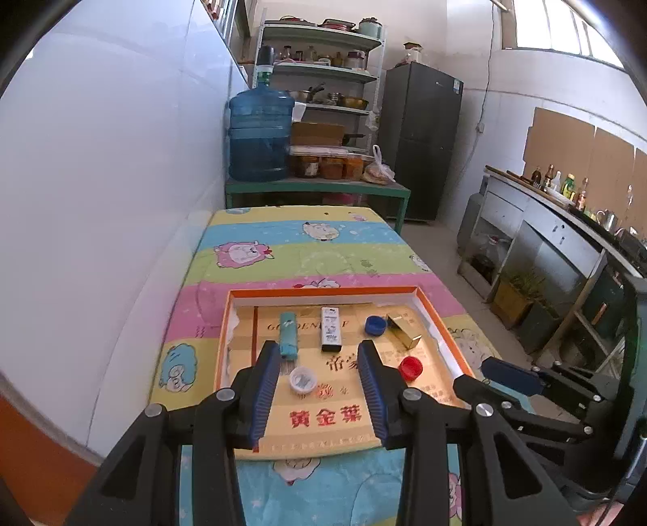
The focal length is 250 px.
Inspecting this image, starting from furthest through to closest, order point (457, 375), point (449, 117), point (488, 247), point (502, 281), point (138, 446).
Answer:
point (449, 117) > point (488, 247) > point (502, 281) > point (457, 375) > point (138, 446)

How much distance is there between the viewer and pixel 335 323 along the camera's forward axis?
0.333 metres

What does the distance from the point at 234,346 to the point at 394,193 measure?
986 millimetres

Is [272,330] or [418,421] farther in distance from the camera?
[272,330]

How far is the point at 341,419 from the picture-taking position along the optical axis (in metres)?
0.237

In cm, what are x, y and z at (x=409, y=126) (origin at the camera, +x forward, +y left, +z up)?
(161.5, -71.3, 125.6)

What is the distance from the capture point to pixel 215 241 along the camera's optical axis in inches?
20.53

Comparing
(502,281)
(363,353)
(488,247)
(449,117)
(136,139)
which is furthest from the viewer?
(449,117)

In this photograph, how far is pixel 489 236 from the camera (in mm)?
1309

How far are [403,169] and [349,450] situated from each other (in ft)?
6.889

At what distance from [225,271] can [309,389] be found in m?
0.279

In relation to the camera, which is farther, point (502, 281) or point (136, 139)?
point (502, 281)

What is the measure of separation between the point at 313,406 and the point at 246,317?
165 mm

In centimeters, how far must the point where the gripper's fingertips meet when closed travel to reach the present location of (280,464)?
15.5

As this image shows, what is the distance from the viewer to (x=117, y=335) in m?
0.190

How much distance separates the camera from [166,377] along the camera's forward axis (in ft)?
0.804

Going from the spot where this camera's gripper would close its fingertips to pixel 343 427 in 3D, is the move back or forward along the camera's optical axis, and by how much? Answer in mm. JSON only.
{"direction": "forward", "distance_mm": 100}

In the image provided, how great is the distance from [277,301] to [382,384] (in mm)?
291

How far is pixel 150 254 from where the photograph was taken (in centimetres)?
28.3

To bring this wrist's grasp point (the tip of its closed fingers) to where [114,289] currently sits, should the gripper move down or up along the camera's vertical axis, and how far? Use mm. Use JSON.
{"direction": "up", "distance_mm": 28}

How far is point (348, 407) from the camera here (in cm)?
24.9

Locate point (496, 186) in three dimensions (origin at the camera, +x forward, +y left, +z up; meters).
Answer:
(1.089, -1.014, 0.557)

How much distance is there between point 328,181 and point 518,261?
114.4cm

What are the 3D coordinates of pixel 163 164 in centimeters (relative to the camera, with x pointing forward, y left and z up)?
(30.2, 24.7, 18.6)

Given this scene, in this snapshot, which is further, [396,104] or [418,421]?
[396,104]

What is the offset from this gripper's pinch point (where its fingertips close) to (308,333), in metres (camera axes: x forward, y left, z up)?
(0.200, 0.016, -0.033)

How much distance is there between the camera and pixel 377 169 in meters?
1.020
